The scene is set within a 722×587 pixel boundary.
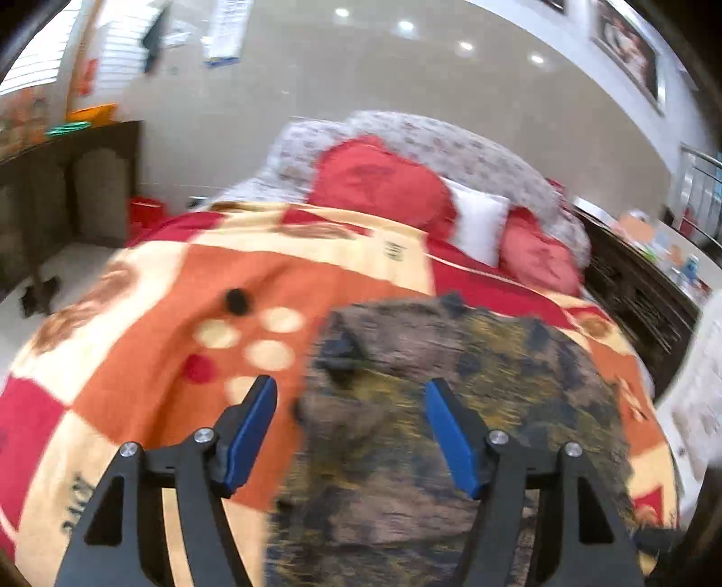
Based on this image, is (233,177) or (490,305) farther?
(233,177)

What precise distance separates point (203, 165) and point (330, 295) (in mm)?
1291

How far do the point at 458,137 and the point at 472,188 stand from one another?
0.631ft

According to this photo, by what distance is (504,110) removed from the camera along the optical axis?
85.2 cm

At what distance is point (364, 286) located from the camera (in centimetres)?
30.7

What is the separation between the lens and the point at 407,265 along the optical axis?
0.362 meters

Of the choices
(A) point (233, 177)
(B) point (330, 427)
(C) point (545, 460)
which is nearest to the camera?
(C) point (545, 460)

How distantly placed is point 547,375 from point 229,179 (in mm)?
1403

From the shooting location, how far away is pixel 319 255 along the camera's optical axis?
12.86 inches

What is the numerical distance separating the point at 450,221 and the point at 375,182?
0.222 meters

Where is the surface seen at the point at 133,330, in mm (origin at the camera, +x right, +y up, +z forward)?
(-196, -20, 195)

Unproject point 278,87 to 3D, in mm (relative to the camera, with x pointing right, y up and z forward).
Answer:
(-308, 965, 893)

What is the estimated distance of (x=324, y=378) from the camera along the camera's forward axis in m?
0.212

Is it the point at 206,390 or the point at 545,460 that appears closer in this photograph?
the point at 545,460

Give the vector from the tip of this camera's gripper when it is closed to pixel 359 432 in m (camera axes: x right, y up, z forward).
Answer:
(0.008, -0.059, 0.063)

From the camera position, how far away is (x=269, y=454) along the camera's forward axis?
0.173 m

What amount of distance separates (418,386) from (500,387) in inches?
3.77

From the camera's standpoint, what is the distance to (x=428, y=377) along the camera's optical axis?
0.798ft

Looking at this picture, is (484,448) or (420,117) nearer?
(484,448)

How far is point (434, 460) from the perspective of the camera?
0.623ft

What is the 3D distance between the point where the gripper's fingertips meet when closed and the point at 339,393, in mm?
88

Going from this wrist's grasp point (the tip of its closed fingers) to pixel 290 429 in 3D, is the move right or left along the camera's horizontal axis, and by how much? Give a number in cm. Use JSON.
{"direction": "left", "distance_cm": 4.4}

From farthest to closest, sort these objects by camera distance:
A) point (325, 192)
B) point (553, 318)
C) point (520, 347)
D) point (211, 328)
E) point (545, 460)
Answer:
1. point (325, 192)
2. point (553, 318)
3. point (520, 347)
4. point (211, 328)
5. point (545, 460)

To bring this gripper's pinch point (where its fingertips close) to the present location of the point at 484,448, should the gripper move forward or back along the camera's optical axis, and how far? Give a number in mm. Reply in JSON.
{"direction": "back", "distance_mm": 56}

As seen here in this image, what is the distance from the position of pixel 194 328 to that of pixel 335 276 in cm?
16.0

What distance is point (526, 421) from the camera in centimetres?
22.5

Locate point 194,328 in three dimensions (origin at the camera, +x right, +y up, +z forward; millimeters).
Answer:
(-135, -17, 214)
